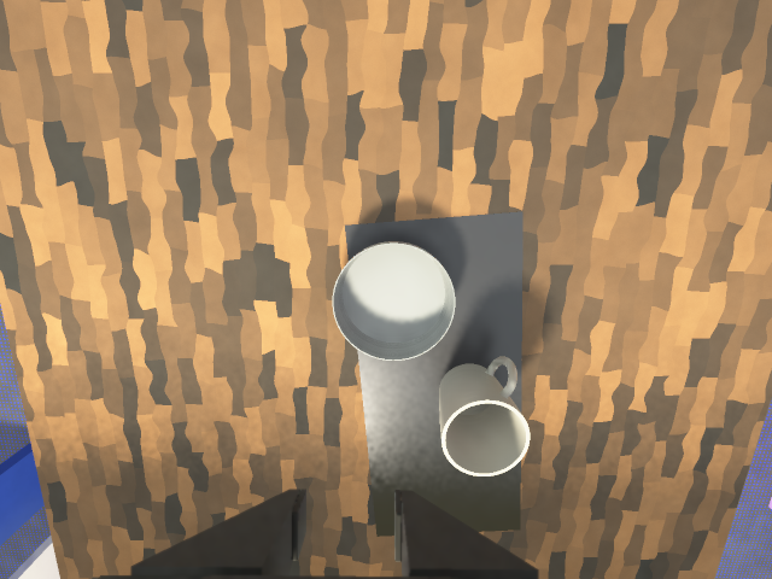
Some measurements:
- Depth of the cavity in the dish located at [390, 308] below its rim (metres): 0.040 meters
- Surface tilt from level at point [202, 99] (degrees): 0°
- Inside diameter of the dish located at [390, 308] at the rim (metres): 0.141 meters
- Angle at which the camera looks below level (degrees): 75°
